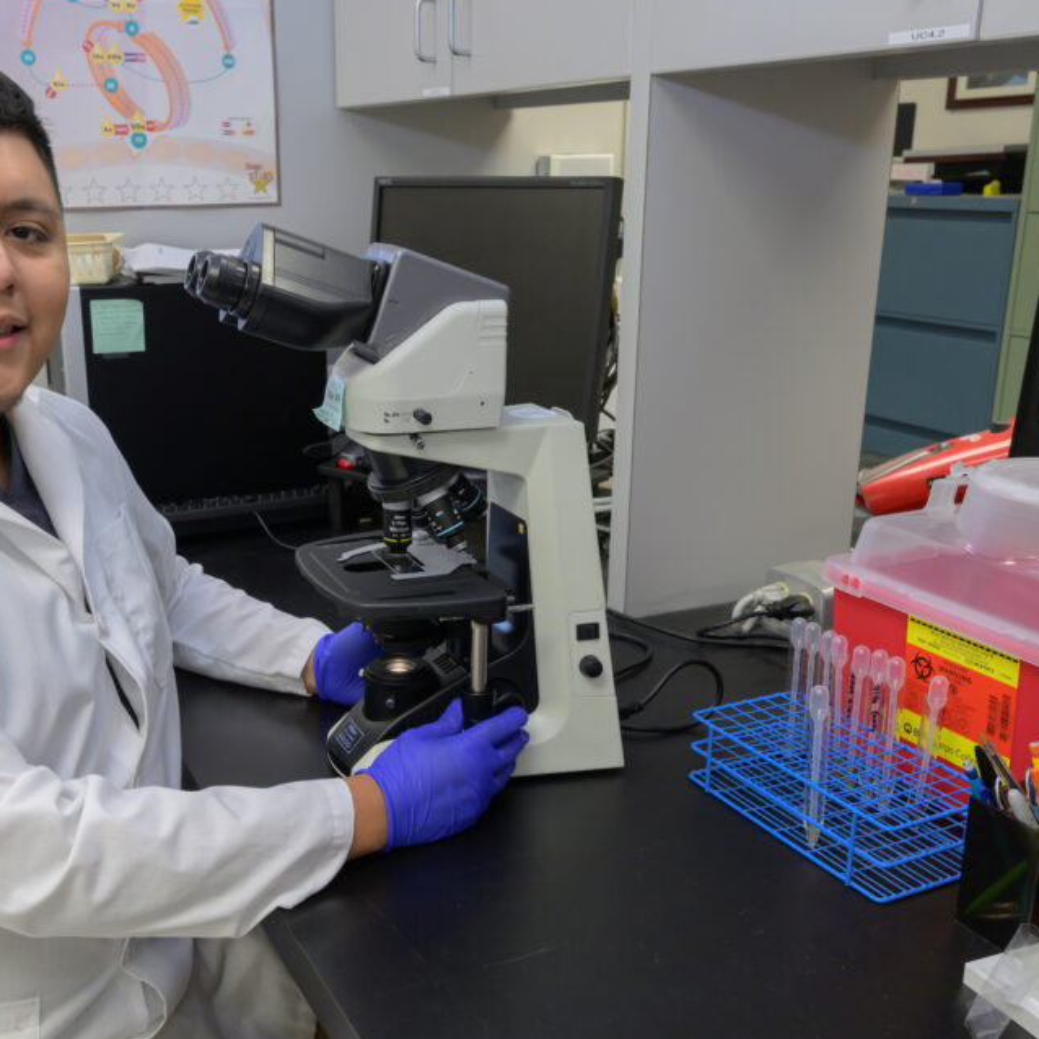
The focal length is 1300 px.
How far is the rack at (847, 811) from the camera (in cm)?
113.4
